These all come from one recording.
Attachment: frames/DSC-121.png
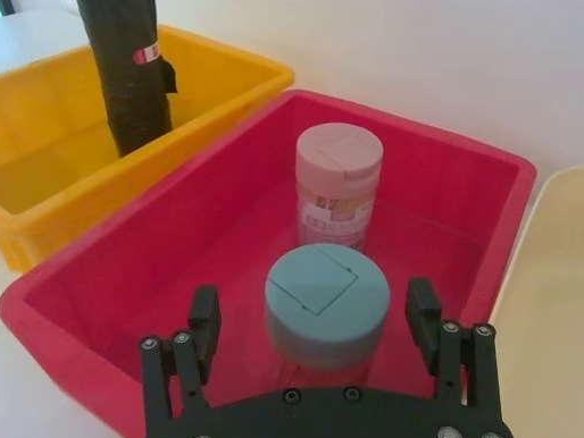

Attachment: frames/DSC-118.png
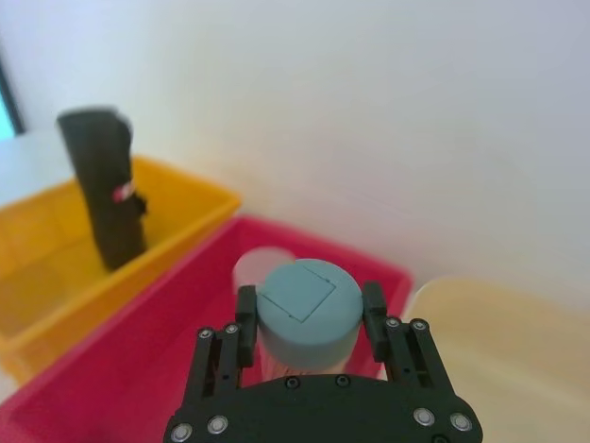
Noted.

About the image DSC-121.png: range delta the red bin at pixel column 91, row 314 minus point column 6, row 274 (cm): -5.6
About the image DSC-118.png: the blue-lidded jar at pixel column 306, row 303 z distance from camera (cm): 16.1
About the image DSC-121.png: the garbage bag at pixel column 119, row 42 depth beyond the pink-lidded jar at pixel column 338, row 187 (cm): 5.4
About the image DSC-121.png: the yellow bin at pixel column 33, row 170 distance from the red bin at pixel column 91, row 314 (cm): 18.4
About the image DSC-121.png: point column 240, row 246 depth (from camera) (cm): 29.8
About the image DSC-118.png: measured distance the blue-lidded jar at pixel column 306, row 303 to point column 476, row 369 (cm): 22.6
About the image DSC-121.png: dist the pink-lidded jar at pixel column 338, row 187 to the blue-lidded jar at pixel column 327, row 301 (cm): 8.5
